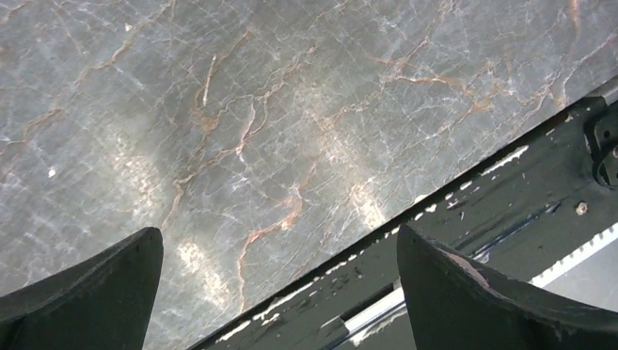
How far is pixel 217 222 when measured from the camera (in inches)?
11.32

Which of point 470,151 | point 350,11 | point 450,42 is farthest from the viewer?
point 470,151

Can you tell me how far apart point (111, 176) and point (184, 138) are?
0.055 meters

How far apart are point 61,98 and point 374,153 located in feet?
0.711

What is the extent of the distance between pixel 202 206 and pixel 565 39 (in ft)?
1.012

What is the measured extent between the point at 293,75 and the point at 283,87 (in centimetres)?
1.0

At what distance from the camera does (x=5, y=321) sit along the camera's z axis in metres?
0.064

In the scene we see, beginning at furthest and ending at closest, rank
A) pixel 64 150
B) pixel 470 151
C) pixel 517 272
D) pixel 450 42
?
pixel 517 272, pixel 470 151, pixel 450 42, pixel 64 150

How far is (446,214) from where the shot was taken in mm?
334

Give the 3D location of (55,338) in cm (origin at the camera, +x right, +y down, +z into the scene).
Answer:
(-4.9, 3.2, 7.4)

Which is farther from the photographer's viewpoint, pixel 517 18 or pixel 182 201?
pixel 517 18

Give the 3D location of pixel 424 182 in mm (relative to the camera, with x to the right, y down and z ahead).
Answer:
(90, 6, 324)

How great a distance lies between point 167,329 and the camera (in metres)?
0.293

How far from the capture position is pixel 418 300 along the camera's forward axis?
12.6cm

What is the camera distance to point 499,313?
8.0 cm

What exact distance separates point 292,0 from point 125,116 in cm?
13.4

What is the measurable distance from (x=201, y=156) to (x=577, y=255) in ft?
1.105

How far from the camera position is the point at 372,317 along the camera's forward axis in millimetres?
333

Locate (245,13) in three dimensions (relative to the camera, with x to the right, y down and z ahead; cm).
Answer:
(-4.2, -10.6, 26.6)

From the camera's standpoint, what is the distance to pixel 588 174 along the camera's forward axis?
0.360 m

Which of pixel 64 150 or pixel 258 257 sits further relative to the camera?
pixel 258 257

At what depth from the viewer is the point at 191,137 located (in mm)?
272
